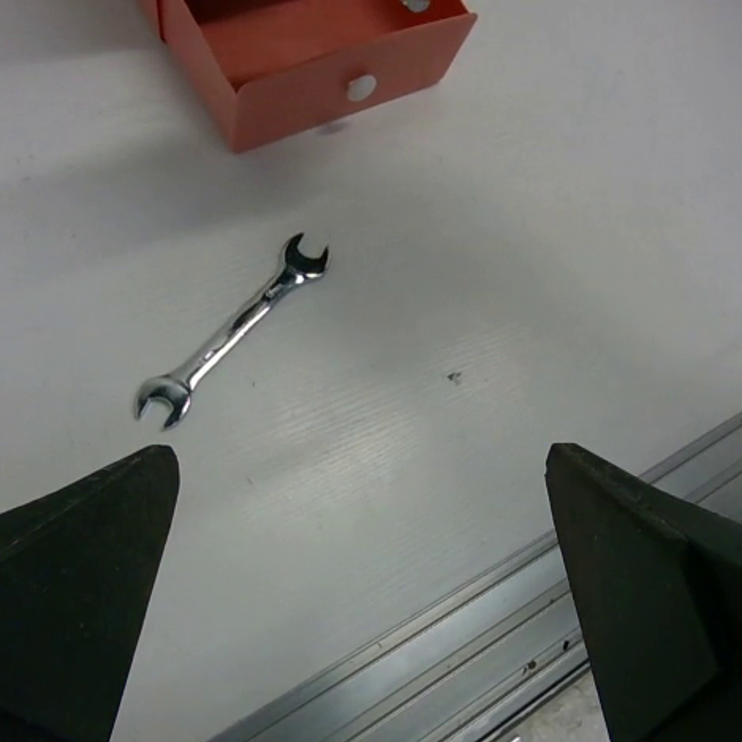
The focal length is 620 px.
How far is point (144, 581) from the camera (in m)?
0.130
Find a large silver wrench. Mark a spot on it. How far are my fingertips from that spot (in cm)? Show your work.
Where the fingertips would meet: at (359, 456), depth ≈ 14.9 cm
Large silver wrench: at (174, 388), depth ≈ 35.1 cm
Forward = object depth - fingertip depth = 35.1 - 14.9 = 20.2 cm
Right of the fingertips ≈ -11.3 cm
Down from the fingertips ≈ -1.6 cm
Straight-line distance = √(forward² + right² + down²) = √(20.2² + (-11.3)² + (-1.6)²) = 23.2 cm
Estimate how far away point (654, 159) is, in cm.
52.1
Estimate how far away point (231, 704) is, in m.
0.314
